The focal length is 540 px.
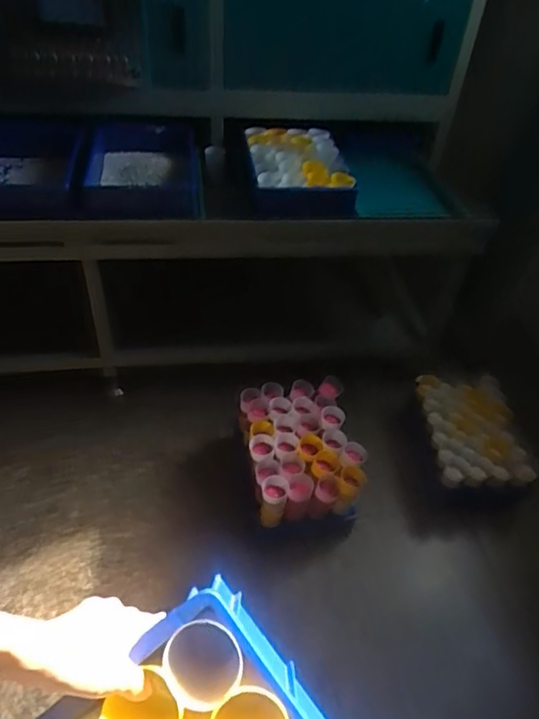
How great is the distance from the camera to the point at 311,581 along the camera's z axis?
55.60 inches

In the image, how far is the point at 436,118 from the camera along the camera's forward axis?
161.4 cm

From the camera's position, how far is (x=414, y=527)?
1460mm

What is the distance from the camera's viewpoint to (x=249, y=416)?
4.638 feet

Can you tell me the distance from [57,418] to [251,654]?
1.37m

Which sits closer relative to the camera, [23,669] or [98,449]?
[23,669]

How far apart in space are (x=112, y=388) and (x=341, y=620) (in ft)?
3.03

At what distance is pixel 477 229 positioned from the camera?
1474mm

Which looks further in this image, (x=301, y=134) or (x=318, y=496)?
(x=301, y=134)

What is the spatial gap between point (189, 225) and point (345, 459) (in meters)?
0.69

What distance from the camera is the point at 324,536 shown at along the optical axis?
4.685 ft

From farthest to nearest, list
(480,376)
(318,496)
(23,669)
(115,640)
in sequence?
(480,376)
(318,496)
(115,640)
(23,669)

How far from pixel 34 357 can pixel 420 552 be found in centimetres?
118.4

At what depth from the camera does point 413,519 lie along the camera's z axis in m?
1.46

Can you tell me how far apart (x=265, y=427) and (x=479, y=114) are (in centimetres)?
115.5

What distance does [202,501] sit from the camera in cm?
146.2

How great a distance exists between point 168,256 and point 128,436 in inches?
21.58

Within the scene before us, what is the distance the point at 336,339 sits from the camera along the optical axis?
1.68m

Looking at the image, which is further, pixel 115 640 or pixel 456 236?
pixel 456 236

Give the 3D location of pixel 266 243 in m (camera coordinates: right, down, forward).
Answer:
(-0.007, -0.303, 1.420)

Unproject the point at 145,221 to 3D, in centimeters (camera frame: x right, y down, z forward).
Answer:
(-29.1, -32.6, 128.2)

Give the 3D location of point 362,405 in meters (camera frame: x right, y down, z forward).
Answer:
(0.285, 0.141, 1.671)

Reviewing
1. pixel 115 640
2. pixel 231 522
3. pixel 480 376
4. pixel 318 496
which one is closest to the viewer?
pixel 115 640
